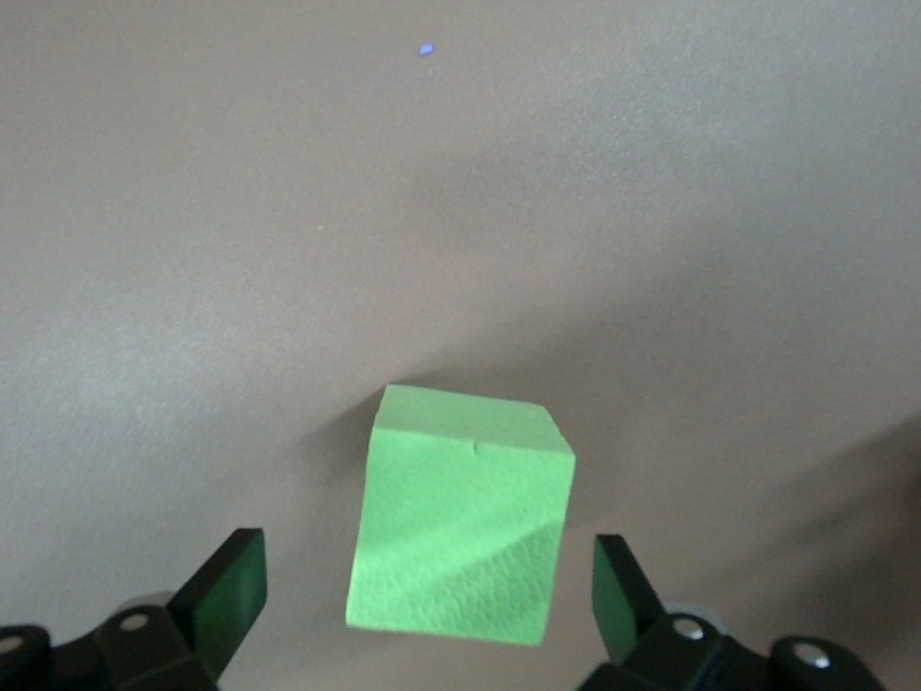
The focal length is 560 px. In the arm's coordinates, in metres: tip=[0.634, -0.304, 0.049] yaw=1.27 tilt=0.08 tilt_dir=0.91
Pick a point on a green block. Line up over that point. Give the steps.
Green block: at (458, 510)
Going straight down, the gripper lands at: (430, 562)
Offset right in the image ~ 0.007 m
Offset up in the image ~ 0.023 m
Image right, in the arm's axes = (cos(yaw), sin(yaw)) = (cos(1.27), sin(1.27)) = (0.296, 0.955)
Image up, in the arm's axes = (-sin(yaw), cos(yaw)) = (-0.955, 0.296)
Move = offset right * image right + offset up * image up = 0.007 * (0.296, 0.955) + 0.023 * (-0.955, 0.296) = (-0.020, 0.013) m
Goal = tip + move = (0.634, -0.304) + (-0.020, 0.013) = (0.614, -0.291) m
Length of the move = sqrt((-0.020)**2 + 0.013**2) = 0.024 m
Lined up already (within 0.02 m)? 0.024 >= 0.02, so no
